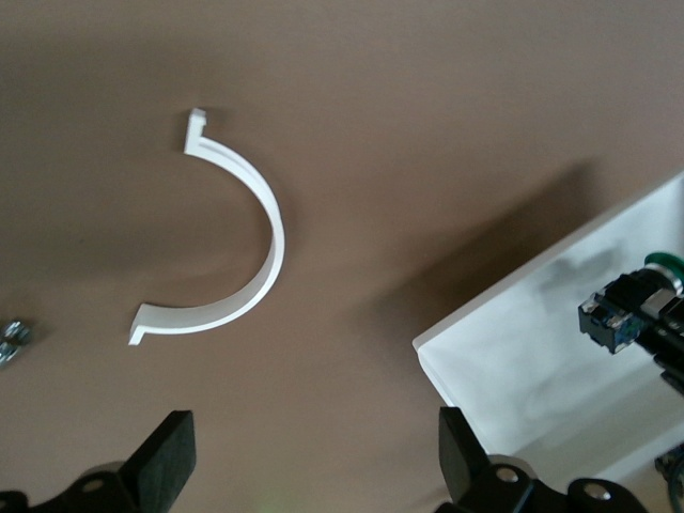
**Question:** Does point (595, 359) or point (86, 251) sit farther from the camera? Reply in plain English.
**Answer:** Point (595, 359).

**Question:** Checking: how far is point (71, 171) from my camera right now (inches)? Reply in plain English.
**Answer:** About 11.0 in.

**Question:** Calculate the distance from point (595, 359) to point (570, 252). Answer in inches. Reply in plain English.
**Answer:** About 5.7 in, straight-line.

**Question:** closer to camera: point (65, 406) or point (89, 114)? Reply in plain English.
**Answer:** Point (89, 114) is nearer the lens.

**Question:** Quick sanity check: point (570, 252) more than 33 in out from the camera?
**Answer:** no

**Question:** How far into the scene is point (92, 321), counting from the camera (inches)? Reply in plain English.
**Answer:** Approximately 13.4 in.

